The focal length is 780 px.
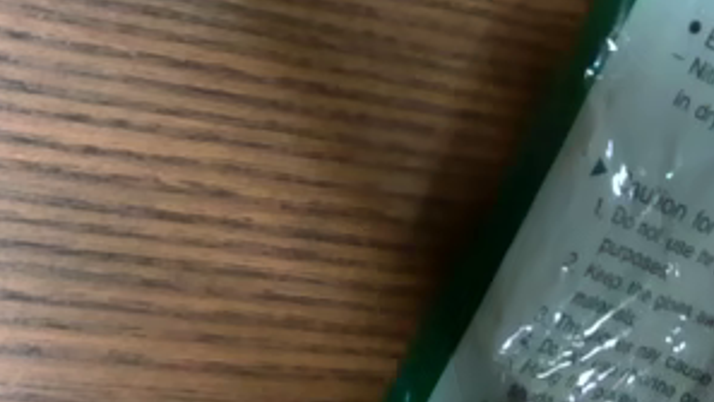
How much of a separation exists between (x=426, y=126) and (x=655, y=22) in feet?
0.099

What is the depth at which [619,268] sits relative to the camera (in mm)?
97

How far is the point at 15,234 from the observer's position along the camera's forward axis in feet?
0.295

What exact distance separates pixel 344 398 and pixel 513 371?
22 mm

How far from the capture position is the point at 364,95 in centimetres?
9.2

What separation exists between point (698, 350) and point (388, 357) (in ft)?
0.133

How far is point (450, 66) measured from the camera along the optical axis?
0.306 ft

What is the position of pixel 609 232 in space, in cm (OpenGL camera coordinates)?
(3.2, -0.4, -9.6)

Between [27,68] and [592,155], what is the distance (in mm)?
65

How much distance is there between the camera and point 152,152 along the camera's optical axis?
9.0 cm

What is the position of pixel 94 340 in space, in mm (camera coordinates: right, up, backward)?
(-30, -16, -94)

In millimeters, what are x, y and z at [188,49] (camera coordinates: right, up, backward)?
(-18, 17, -88)

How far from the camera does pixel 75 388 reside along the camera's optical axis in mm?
95

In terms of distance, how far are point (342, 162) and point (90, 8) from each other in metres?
0.032

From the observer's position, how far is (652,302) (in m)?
0.098

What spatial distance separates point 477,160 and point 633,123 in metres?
0.020

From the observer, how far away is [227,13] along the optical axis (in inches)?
3.47

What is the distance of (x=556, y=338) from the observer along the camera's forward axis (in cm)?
9.8
